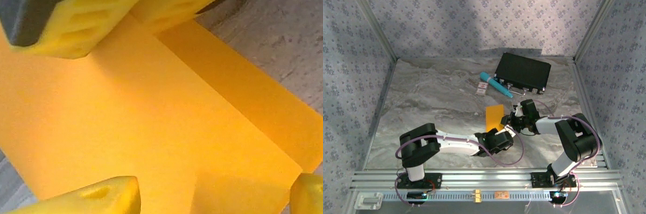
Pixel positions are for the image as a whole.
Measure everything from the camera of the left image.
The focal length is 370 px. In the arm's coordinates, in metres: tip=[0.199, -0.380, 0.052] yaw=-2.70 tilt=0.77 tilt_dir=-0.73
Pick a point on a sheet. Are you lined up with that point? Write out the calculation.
Sheet: at (138, 114)
Where the gripper would land, going straight down: (216, 194)
Offset right in the image ≈ -0.024 m
Offset up in the image ≈ 0.021 m
Image right, in the arm's axes = (cos(yaw), sin(yaw)) = (cos(-2.70), sin(-2.70)) = (-0.904, -0.427)
Image up, in the arm's axes = (-sin(yaw), cos(yaw)) = (0.427, -0.904)
Move = offset right × image right + offset up × image up = -0.024 × (-0.904, -0.427) + 0.021 × (0.427, -0.904) = (0.031, -0.009) m
New position = tip + move = (0.199, -0.380) + (0.031, -0.009) = (0.230, -0.389) m
Distance to move = √(0.031² + (-0.009)²) = 0.032 m
Lined up (within 0.02 m)? 0.032 ≥ 0.02, so no
